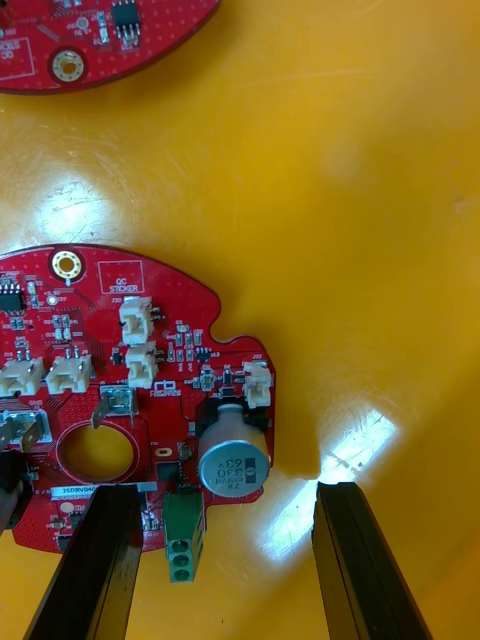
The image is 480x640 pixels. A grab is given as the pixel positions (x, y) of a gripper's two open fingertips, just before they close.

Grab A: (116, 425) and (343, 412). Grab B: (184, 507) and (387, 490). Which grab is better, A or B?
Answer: A

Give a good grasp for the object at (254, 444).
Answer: [[151, 410], [309, 416]]

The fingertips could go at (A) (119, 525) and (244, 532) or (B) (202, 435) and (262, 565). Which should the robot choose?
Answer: A

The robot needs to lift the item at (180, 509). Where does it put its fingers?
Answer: [[126, 531], [247, 511]]

